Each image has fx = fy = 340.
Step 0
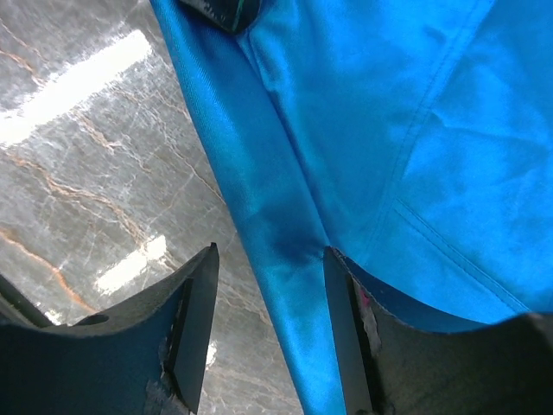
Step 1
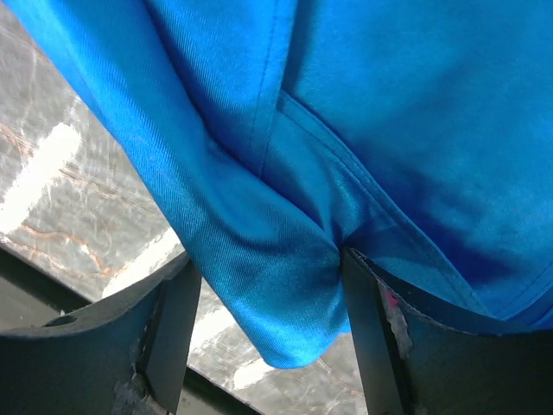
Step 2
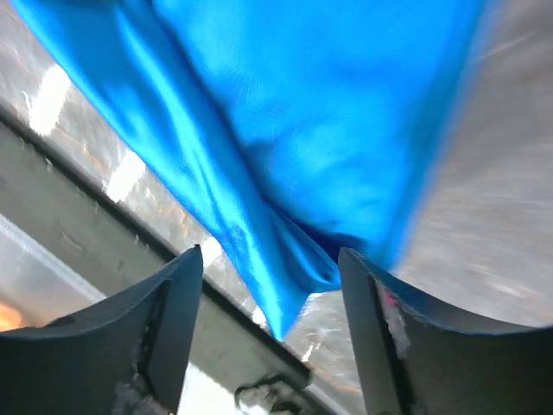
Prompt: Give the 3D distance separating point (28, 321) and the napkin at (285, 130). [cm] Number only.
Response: 49.0

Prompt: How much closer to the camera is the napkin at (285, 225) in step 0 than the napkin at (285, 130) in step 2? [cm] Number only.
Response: 4.1

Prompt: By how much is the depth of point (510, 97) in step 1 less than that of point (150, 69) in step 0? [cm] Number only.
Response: 2.6

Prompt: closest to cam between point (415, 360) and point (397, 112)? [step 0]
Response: point (415, 360)

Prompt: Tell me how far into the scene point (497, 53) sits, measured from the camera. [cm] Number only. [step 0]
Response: 16.2

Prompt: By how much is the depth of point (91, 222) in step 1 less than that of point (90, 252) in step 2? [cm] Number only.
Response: 16.3

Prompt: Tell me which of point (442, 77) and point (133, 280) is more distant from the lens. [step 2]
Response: point (133, 280)

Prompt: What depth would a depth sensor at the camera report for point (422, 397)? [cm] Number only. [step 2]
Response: 6.9

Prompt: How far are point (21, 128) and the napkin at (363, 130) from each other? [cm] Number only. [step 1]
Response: 13.6

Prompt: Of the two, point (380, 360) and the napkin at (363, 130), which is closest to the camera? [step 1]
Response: point (380, 360)

